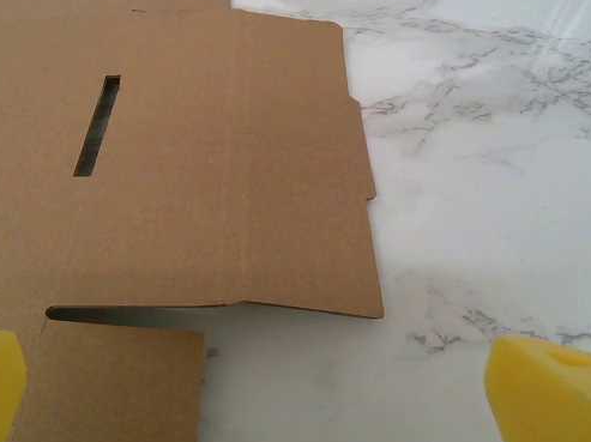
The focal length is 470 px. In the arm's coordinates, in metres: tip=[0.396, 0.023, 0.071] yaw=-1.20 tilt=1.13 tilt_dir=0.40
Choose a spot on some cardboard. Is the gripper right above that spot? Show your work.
Cardboard: at (229, 185)
Where the gripper would land: (264, 426)
Offset right in the picture ≈ -0.012 m
Offset up in the picture ≈ 0.074 m
Picture right, in the arm's axes = (cos(yaw), sin(yaw)) = (cos(-1.20), sin(-1.20)) = (0.362, -0.932)
Picture up, in the arm's axes = (-sin(yaw), cos(yaw)) = (0.932, 0.362)
Move = offset right * picture right + offset up * picture up = -0.012 * (0.362, -0.932) + 0.074 * (0.932, 0.362) = (0.065, 0.038) m
Target = tip + move = (0.396, 0.023) + (0.065, 0.038) = (0.461, 0.061) m
Distance to move = sqrt(0.065^2 + 0.038^2) = 0.075 m
Lined up (within 0.02 m)? 0.075 >= 0.02, so no
